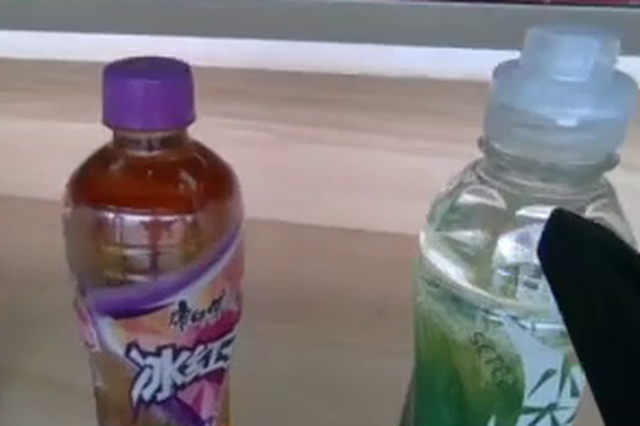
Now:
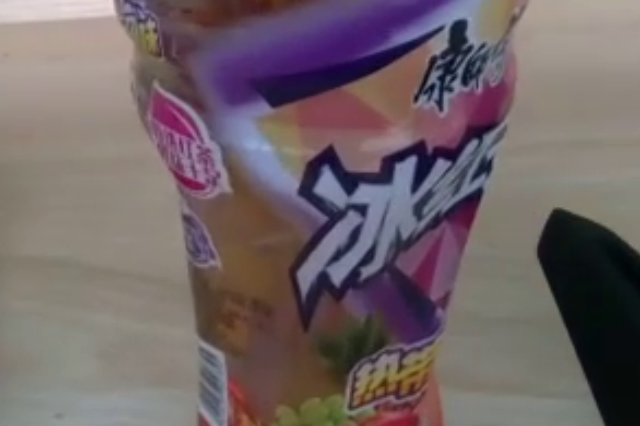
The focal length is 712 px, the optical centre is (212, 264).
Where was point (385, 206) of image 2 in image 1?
[160, 367]
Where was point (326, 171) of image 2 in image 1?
[134, 348]
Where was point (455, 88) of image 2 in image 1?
[188, 323]
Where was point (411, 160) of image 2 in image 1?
[169, 349]
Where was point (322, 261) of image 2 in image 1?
[139, 388]
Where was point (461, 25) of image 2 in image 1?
[184, 301]
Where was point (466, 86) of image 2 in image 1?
[194, 323]
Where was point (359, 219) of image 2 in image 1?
[150, 371]
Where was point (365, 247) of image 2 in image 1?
[156, 384]
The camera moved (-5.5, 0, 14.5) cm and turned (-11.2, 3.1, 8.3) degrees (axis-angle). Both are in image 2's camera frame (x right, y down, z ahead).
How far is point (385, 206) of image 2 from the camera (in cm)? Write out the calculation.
In image 1: (160, 367)
Lens distortion: small
Without the rotation = (160, 367) rotated by (11.2, -3.1, -8.3) degrees = (127, 237)
Parallax in x = 127 - 385 = -258 px
Pixels from centre = 127 - 212 = -85 px
Depth = (focal length * move right - pixels from centre * move ahead) / parallax = (712 * (-5.5) - (-85) * 14.5) / (-258) = (-3916 - (-1232.5)) / (-258) = -2683.5 / (-258) = 10.4 cm
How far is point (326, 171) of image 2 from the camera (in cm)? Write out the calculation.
In image 1: (134, 348)
Lens distortion: small
Without the rotation = (134, 348) rotated by (11.2, -3.1, -8.3) degrees = (98, 222)
Parallax in x = 98 - 326 = -228 px
Pixels from centre = 98 - 212 = -114 px
Depth = (focal length * move right - pixels from centre * move ahead) / parallax = (712 * (-5.5) - (-114) * 14.5) / (-228) = (-3916 - (-1653)) / (-228) = -2263 / (-228) = 9.9 cm
